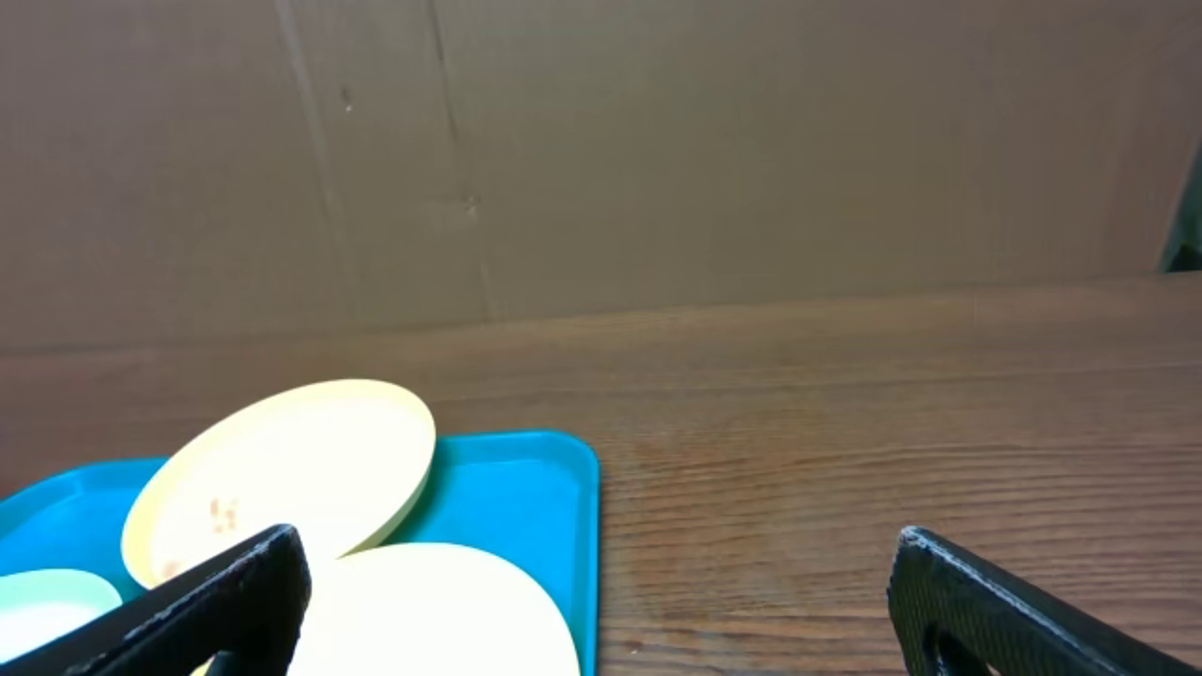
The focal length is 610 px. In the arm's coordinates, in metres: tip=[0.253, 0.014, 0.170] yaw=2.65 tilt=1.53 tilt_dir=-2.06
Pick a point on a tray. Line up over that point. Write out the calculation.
Tray: at (536, 477)
Going straight down, the gripper lands: below the image
Gap right in the image ≈ -0.060 m
Gap up in the image ≈ 0.245 m
Image right, in the arm's axes = (cos(yaw), sin(yaw)) = (cos(2.65), sin(2.65)) = (-0.882, 0.472)
Image up, in the arm's axes = (-sin(yaw), cos(yaw)) = (-0.472, -0.882)
Move = gap right * image right + gap up * image up = -0.060 * (-0.882, 0.472) + 0.245 * (-0.472, -0.882) = (-0.063, -0.244) m
Target = tip + move = (0.253, 0.014) + (-0.063, -0.244) = (0.190, -0.230) m
Distance to move = sqrt((-0.063)^2 + (-0.244)^2) = 0.252 m
Lined up before moving (within 0.02 m)? 0.252 >= 0.02, so no
